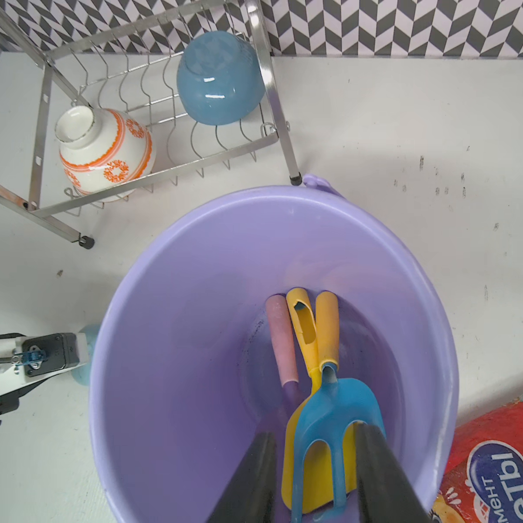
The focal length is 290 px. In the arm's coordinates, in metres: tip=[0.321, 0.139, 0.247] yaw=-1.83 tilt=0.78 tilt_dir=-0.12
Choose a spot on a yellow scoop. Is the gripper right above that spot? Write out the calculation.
Yellow scoop: at (302, 317)
Where the gripper would land: (329, 395)
Offset right in the picture ≈ -0.020 m
Offset up in the picture ≈ 0.067 m
Picture right, in the arm's axes = (cos(yaw), sin(yaw)) = (cos(-1.83), sin(-1.83)) = (-0.256, -0.967)
Picture up, in the arm's axes = (-sin(yaw), cos(yaw)) = (0.967, -0.256)
Move = offset right × picture right + offset up × picture up = -0.020 × (-0.256, -0.967) + 0.067 × (0.967, -0.256) = (0.070, 0.002) m
Goal = tip + move = (0.321, 0.139) + (0.070, 0.002) = (0.391, 0.141) m
Distance to move = √(0.070² + 0.002²) = 0.070 m
Lined up (within 0.02 m)? 0.070 ≥ 0.02, so no
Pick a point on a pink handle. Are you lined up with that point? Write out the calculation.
Pink handle: at (281, 339)
Where the gripper would land: (329, 395)
Offset right in the picture ≈ -0.040 m
Offset up in the picture ≈ 0.048 m
Picture right, in the arm's axes = (cos(yaw), sin(yaw)) = (cos(-1.83), sin(-1.83)) = (-0.256, -0.967)
Picture up, in the arm's axes = (-sin(yaw), cos(yaw)) = (0.967, -0.256)
Move = offset right × picture right + offset up × picture up = -0.040 × (-0.256, -0.967) + 0.048 × (0.967, -0.256) = (0.057, 0.026) m
Goal = tip + move = (0.321, 0.139) + (0.057, 0.026) = (0.378, 0.165) m
Distance to move = √(0.057² + 0.026²) = 0.063 m
Lined up (within 0.02 m)? 0.063 ≥ 0.02, so no
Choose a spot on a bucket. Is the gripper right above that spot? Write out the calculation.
Bucket: at (173, 339)
Where the gripper would land: (329, 395)
Offset right in the picture ≈ -0.111 m
Offset up in the picture ≈ 0.042 m
Picture right, in the arm's axes = (cos(yaw), sin(yaw)) = (cos(-1.83), sin(-1.83)) = (-0.256, -0.967)
Picture up, in the arm's axes = (-sin(yaw), cos(yaw)) = (0.967, -0.256)
Move = offset right × picture right + offset up × picture up = -0.111 × (-0.256, -0.967) + 0.042 × (0.967, -0.256) = (0.069, 0.097) m
Goal = tip + move = (0.321, 0.139) + (0.069, 0.097) = (0.390, 0.236) m
Distance to move = √(0.069² + 0.097²) = 0.119 m
Lined up (within 0.02 m)? 0.119 ≥ 0.02, so no
